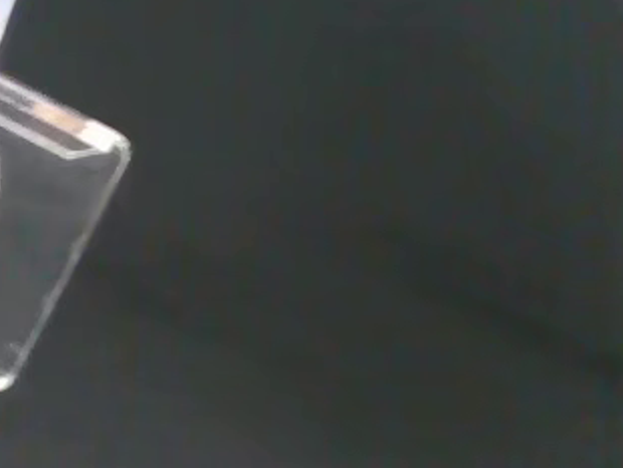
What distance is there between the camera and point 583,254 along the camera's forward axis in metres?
0.637

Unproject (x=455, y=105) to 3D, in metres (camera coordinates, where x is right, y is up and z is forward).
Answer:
(0.076, 0.068, 0.669)

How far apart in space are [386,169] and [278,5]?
11.4cm

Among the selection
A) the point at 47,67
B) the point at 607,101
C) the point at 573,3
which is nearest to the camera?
the point at 47,67

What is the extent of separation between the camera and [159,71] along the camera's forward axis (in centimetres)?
58.3

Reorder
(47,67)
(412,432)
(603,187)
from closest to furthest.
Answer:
(412,432) → (47,67) → (603,187)

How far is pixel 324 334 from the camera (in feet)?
1.715

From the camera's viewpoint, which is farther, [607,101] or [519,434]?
[607,101]

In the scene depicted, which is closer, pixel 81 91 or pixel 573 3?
pixel 81 91

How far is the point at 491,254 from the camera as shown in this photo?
0.605 meters

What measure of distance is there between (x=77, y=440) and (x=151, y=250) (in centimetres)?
10.2

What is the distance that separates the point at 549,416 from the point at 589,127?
21.8cm

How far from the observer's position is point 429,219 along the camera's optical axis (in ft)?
1.970

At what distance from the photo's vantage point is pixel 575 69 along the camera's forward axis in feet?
2.444

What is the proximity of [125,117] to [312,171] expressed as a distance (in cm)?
9.3

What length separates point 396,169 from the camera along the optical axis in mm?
614

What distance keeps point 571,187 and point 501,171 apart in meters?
0.044

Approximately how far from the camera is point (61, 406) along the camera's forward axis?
441 millimetres

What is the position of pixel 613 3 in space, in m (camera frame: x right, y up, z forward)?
(0.189, 0.145, 0.813)

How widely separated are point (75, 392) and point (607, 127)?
1.280 feet

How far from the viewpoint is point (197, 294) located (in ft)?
1.657

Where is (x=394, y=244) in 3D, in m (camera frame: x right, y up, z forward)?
(0.039, -0.005, 0.579)

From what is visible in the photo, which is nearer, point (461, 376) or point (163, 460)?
point (163, 460)
